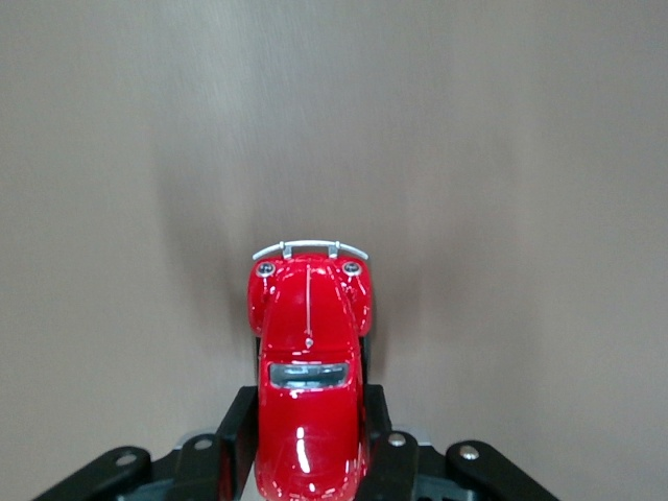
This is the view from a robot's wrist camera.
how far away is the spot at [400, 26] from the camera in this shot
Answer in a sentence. Its depth is about 6.0 inches.
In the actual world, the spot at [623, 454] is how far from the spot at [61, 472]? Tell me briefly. Roughly 9.8 inches.
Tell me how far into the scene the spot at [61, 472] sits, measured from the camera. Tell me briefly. Looks like 6.7 inches.
